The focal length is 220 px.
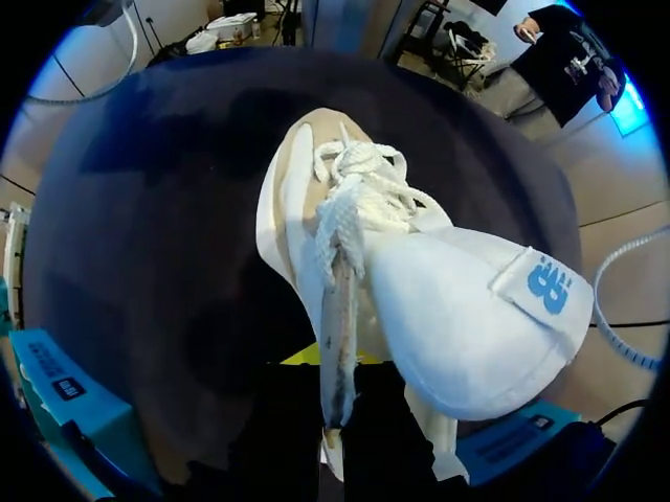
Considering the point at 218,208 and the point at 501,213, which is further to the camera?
the point at 501,213

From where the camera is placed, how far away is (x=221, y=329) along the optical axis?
19.9 centimetres

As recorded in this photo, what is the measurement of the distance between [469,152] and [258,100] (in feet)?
1.088

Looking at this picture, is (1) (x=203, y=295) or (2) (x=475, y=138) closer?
(1) (x=203, y=295)

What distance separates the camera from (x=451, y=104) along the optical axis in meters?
0.295

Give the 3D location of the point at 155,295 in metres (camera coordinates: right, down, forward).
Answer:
(-0.203, 0.045, 0.191)

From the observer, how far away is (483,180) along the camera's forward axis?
0.276 m

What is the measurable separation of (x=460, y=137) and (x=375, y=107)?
0.494 ft

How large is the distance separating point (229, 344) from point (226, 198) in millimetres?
157

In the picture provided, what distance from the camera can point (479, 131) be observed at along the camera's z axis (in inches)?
11.66

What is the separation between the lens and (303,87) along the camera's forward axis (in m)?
0.253

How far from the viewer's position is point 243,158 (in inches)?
8.92

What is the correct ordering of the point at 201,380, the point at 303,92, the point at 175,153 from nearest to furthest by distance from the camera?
the point at 201,380 < the point at 175,153 < the point at 303,92

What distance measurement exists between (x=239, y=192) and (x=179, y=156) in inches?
4.49

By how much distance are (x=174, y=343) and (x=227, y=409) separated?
0.096 m

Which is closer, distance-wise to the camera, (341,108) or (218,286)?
(218,286)

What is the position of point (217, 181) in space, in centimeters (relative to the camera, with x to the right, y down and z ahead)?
(-13.2, -8.6, 21.9)

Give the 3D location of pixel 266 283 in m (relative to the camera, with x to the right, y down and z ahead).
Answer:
(-0.066, 0.028, 0.212)

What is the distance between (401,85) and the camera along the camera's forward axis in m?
0.282

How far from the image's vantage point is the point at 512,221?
27.6 cm

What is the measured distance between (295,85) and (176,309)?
13.26 inches

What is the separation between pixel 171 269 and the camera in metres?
0.198

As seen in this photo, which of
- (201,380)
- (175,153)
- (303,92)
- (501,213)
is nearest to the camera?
(201,380)
